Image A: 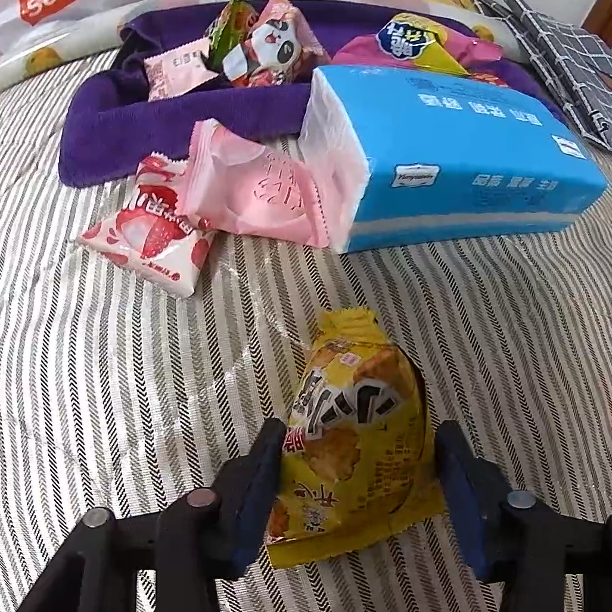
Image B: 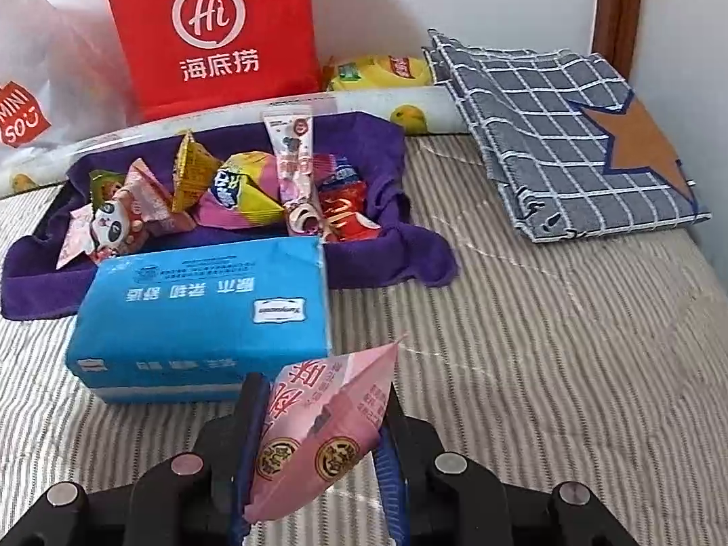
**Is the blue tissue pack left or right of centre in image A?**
right

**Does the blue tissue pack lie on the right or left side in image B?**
left

